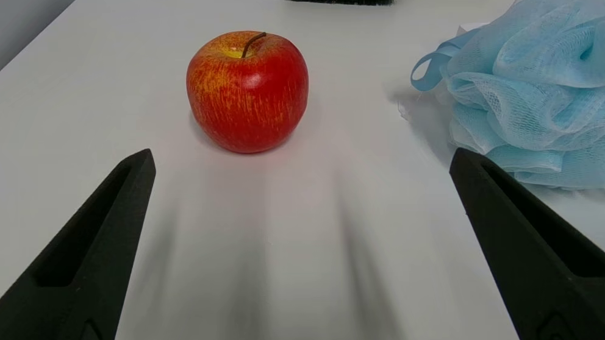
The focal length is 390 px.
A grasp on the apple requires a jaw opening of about 0.078 metres.
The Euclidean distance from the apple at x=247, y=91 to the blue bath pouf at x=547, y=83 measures 0.161 metres.
